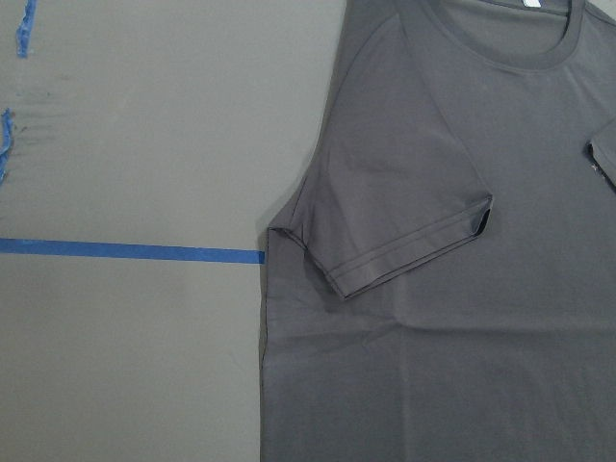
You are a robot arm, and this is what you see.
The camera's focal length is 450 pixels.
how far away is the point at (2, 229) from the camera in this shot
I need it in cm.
30.1 centimetres
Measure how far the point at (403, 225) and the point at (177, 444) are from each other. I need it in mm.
233 millimetres
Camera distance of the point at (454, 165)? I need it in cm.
40.0 centimetres
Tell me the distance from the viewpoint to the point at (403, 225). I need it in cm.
37.2 centimetres
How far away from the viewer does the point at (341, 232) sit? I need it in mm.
356 millimetres
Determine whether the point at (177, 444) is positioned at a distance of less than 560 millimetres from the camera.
yes
